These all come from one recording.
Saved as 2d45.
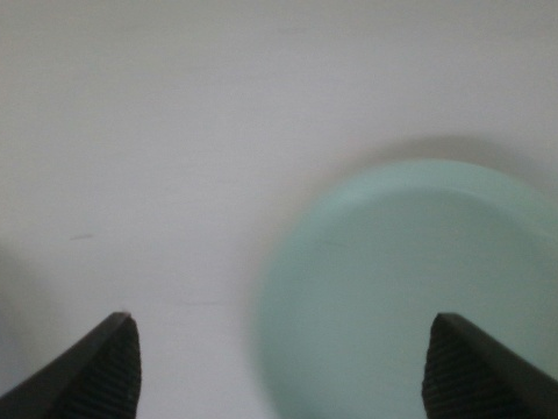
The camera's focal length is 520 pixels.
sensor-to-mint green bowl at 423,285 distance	0.306 m
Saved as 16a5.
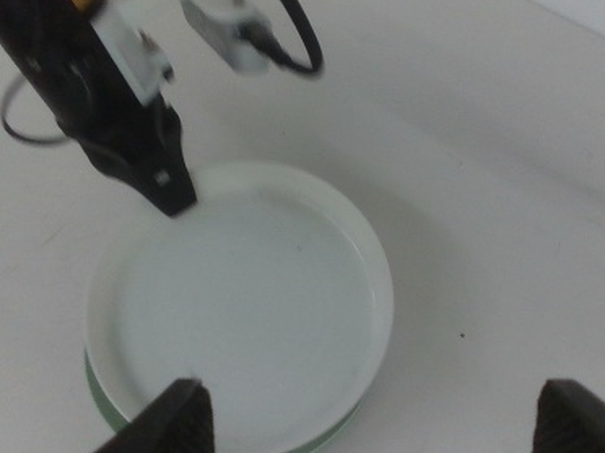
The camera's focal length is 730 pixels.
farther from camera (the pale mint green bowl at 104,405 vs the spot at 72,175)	the spot at 72,175
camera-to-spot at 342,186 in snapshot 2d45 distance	0.324 m
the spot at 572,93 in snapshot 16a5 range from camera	0.621 m
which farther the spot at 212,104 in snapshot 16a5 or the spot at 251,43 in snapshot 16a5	the spot at 212,104 in snapshot 16a5
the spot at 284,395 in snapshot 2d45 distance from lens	0.303 m
